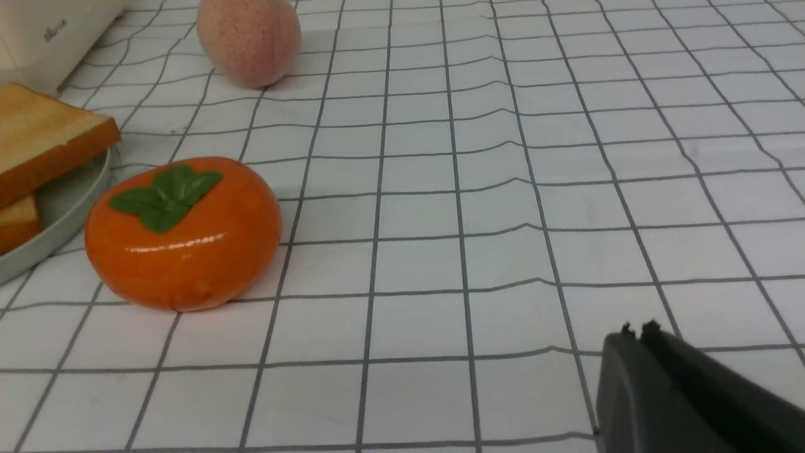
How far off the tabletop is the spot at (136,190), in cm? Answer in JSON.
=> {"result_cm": 5.5}
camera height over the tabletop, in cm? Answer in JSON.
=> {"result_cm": 21.2}
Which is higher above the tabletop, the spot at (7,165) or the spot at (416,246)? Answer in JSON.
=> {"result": "spot at (7,165)"}
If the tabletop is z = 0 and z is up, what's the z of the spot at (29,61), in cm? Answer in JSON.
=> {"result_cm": 4.4}
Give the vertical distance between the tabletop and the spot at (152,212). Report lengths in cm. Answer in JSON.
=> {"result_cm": 5.6}
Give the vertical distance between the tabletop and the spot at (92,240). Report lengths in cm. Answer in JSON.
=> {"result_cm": 4.9}
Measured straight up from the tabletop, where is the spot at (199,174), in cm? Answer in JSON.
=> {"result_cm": 5.6}
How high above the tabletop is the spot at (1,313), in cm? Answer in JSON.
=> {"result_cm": 0.0}
